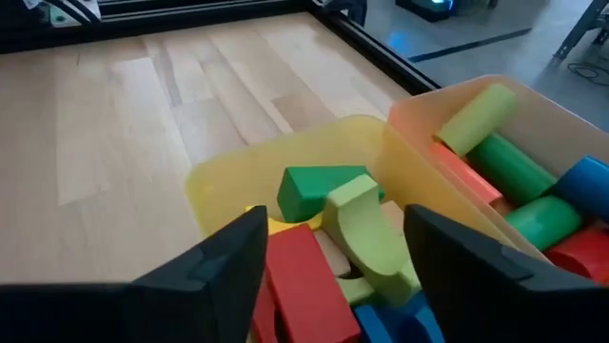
### Would you say the yellow tray @ column 229, row 171 or the orange tray @ column 419, row 118 is farther from the camera?
the orange tray

### what is distance of the lime cylinder to the camera
23.4 cm

### What's the 3D distance the pale green arch @ column 366, row 233 to the green block @ column 319, row 186?
3.9 cm

### How far away does the red bar sit from the point where this was shot?
14.7 cm

